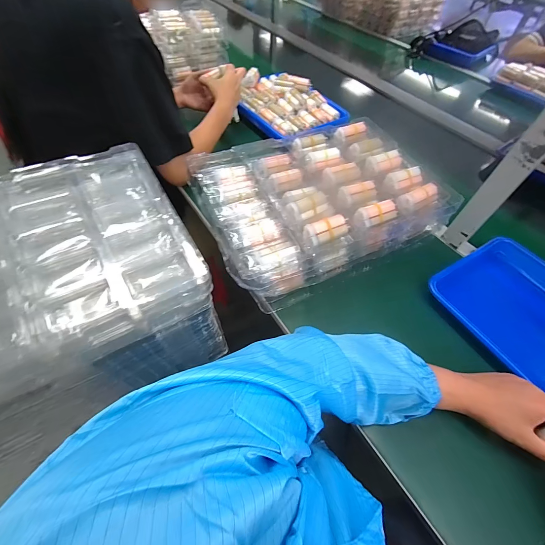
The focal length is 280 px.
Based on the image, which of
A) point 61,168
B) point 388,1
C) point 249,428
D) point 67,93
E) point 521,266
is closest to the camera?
point 249,428

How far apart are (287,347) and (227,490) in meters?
0.180

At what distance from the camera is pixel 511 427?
363mm

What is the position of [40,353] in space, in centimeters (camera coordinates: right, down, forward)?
(-26.6, 9.3, 32.8)

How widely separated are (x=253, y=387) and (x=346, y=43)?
197.6 centimetres

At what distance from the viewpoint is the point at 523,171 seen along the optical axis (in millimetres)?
444

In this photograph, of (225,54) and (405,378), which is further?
(225,54)

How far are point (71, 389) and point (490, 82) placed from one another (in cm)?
168.3

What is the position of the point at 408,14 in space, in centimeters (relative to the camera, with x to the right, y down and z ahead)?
(66.5, -126.8, 135.4)

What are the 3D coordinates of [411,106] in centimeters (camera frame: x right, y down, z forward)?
(53.3, -63.8, 107.3)

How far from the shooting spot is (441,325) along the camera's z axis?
508mm

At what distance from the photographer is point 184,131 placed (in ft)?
1.917

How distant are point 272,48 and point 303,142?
2.118 metres

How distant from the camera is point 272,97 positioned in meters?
0.824

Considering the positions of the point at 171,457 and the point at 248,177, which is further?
the point at 248,177

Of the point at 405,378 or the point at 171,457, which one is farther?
the point at 405,378

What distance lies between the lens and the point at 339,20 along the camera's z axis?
60.81 inches

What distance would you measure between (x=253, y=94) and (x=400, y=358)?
83.0 cm

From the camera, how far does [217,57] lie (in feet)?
2.946

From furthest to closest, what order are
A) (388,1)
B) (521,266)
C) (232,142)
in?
(388,1) > (232,142) > (521,266)

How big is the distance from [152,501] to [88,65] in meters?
0.638

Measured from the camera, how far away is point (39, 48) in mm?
459

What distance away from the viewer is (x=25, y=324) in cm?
31.7
